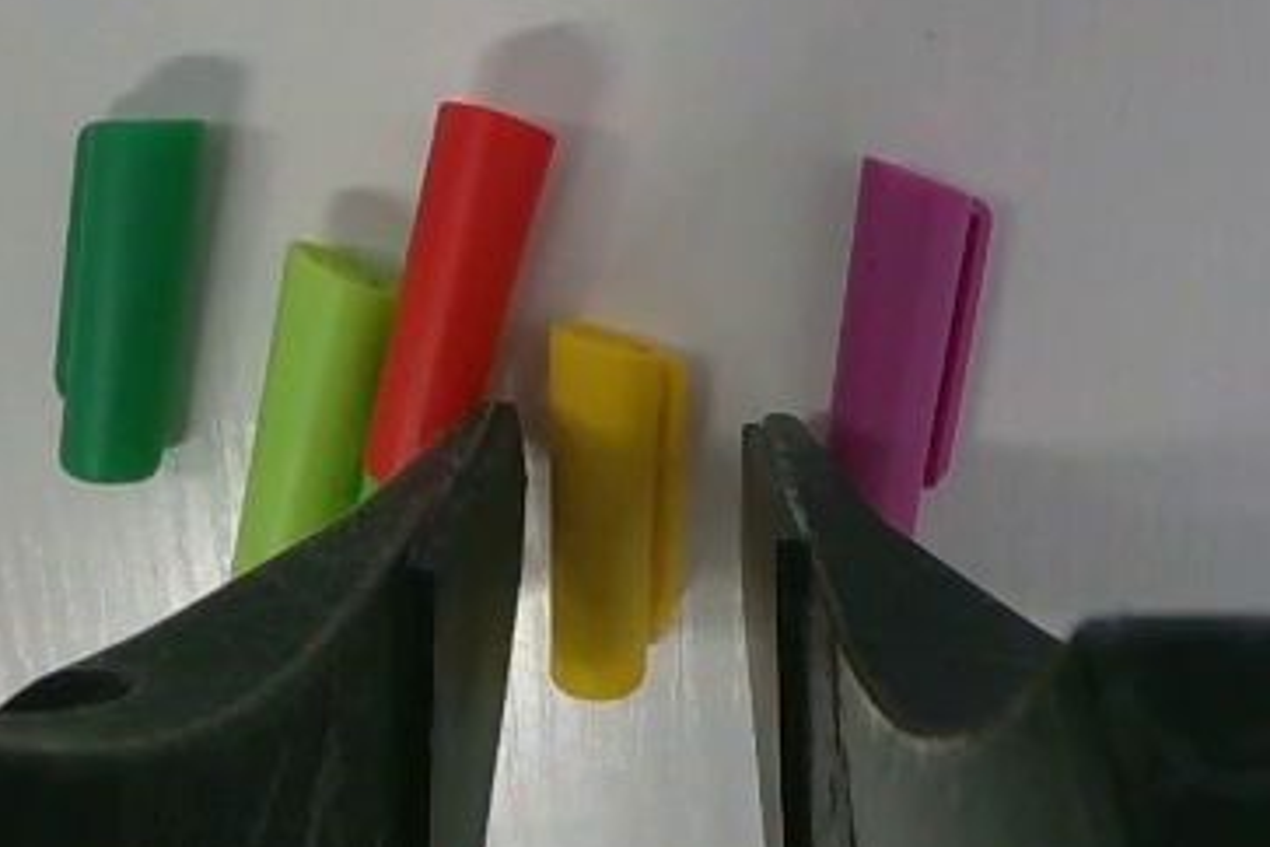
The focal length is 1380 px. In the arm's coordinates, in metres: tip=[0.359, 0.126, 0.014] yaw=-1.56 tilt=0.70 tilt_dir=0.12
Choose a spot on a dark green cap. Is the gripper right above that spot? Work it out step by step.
Dark green cap: pixel (127, 299)
Spot straight below the gripper: (655, 425)
Error right in the image: about -0.057 m
Error up in the image: about 0.014 m
Image right, in the arm's axes = (cos(yaw), sin(yaw)) = (cos(-1.56), sin(-1.56)) = (0.011, -1.000)
Image up, in the arm's axes = (-sin(yaw), cos(yaw)) = (1.000, 0.011)
Move = error right * image right + error up * image up = -0.057 * (0.011, -1.000) + 0.014 * (1.000, 0.011) = (0.013, 0.057) m
New position = tip + move = (0.359, 0.126) + (0.013, 0.057) = (0.372, 0.183) m
Length of the move = sqrt(0.013^2 + 0.057^2) = 0.058 m
Lined up (within 0.02 m)? 0.058 >= 0.02, so no
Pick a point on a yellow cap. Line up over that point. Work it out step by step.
Yellow cap: pixel (614, 495)
Spot straight below the gripper: (655, 425)
Error right in the image: about -0.005 m
Error up in the image: about -0.007 m
Image right, in the arm's axes = (cos(yaw), sin(yaw)) = (cos(-1.56), sin(-1.56)) = (0.011, -1.000)
Image up, in the arm's axes = (-sin(yaw), cos(yaw)) = (1.000, 0.011)
Move = error right * image right + error up * image up = -0.005 * (0.011, -1.000) + (-0.007) * (1.000, 0.011) = (-0.007, 0.005) m
New position = tip + move = (0.359, 0.126) + (-0.007, 0.005) = (0.352, 0.131) m
Length of the move = sqrt((-0.007)^2 + 0.005^2) = 0.009 m
Already lined up (within 0.02 m)? 0.009 < 0.02, so yes
